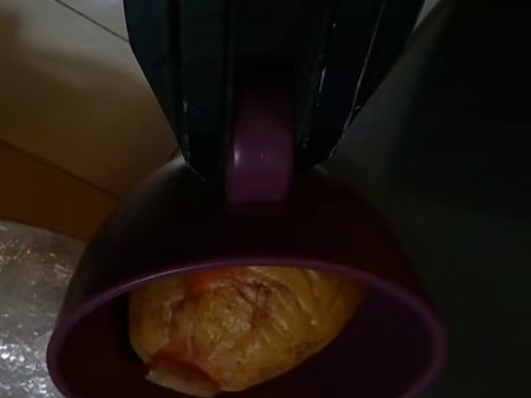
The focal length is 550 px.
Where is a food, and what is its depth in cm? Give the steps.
Pixel: (231, 328)
Edge pixels: (131, 340), (350, 319)
Apparent size = sqrt((350 - 131)^2 + (340 - 319)^2) = 220 px
Actual size ≈ 6.1 cm
Depth = focal length * actual size / apparent size = 550 * 6.1 / 220 = 15.2 cm
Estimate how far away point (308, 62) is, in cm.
7.3
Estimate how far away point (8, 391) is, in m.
0.64
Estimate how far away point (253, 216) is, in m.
0.10
